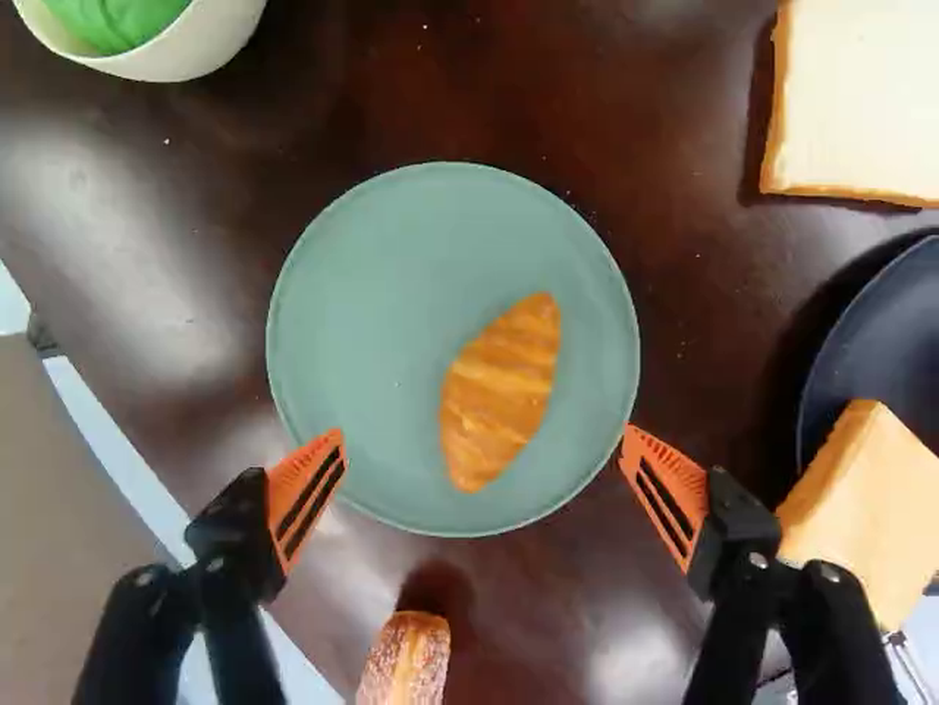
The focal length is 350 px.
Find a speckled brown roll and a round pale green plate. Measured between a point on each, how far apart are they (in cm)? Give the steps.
Speckled brown roll: pixel (404, 664), depth ~ 24.4 cm
Round pale green plate: pixel (360, 354), depth ~ 24.7 cm
Difference across the image ~ 22.1 cm
Depth difference = 24.7 - 24.4 = 0.3 cm
Total distance = sqrt(difference across the image**2 + depth difference**2) = sqrt(22.1**2 + 0.3**2) = 22.1 cm
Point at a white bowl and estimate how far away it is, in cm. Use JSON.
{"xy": [214, 43], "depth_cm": 19.9}
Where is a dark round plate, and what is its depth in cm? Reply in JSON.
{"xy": [860, 323], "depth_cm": 21.2}
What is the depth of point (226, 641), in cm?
8.6
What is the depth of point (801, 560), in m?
0.207
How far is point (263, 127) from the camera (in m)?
0.237
